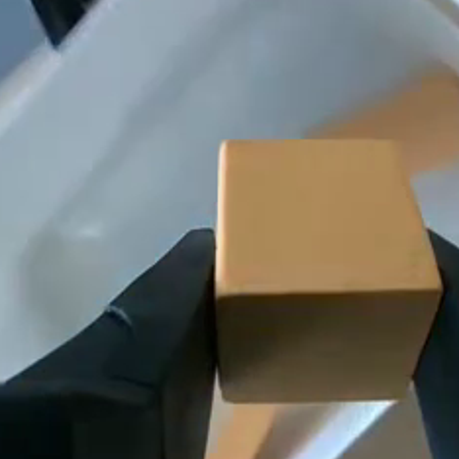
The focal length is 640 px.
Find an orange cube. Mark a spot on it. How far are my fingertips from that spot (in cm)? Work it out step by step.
Where the fingertips would meet: pixel (312, 264), depth ~ 11.0 cm
Orange cube: pixel (326, 267), depth ~ 8.6 cm
Ahead = object depth - fingertip depth = 8.6 - 11.0 = -2.4 cm
Right of the fingertips ~ 0.0 cm
Down from the fingertips ~ -0.4 cm
Distance = sqrt(ahead**2 + right**2 + down**2) = sqrt((-2.4)**2 + 0.0**2 + (-0.4)**2) = 2.4 cm
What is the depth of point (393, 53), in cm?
24.3
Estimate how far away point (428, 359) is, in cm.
8.7
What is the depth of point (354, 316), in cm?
8.6
